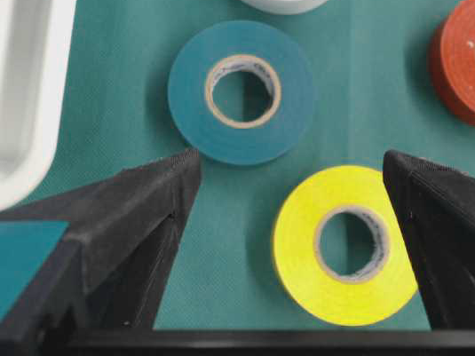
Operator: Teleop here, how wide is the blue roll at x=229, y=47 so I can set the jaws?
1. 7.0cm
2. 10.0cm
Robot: 1
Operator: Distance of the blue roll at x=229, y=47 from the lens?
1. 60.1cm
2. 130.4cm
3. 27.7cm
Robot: 3
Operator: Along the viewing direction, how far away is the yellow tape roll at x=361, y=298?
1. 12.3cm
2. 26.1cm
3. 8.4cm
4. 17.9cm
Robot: 2
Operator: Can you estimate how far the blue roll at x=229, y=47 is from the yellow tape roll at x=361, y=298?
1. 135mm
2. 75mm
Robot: 1
